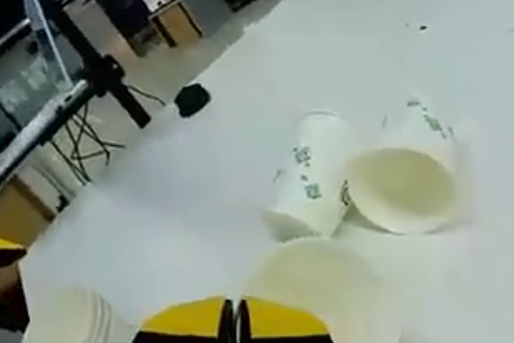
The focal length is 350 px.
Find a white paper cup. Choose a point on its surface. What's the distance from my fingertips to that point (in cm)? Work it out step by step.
Where the fingertips would meet: pixel (259, 273), depth ≈ 12.8 cm
White paper cup: pixel (308, 207), depth ≈ 22.3 cm
Forward = object depth - fingertip depth = 22.3 - 12.8 = 9.5 cm
Right of the fingertips ≈ 4.0 cm
Down from the fingertips ≈ -0.5 cm
Straight-line distance = √(forward² + right² + down²) = √(9.5² + 4.0² + (-0.5)²) = 10.3 cm
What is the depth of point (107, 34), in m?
5.602
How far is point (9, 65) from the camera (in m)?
5.031
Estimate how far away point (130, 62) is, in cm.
584.5
